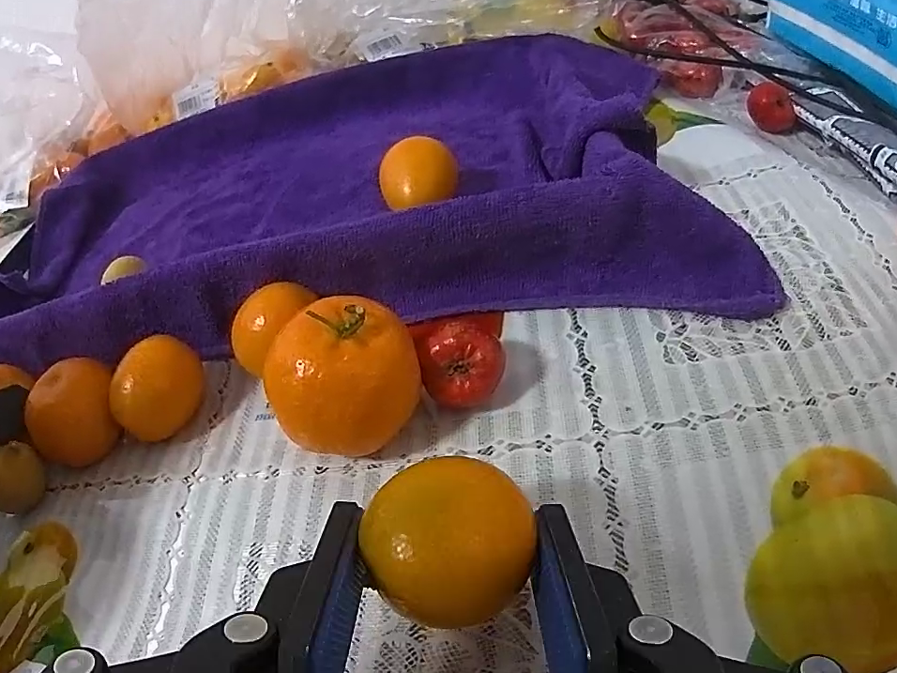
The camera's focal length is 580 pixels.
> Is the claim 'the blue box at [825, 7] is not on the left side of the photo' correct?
Yes.
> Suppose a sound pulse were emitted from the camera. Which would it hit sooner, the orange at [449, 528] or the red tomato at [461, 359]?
The orange.
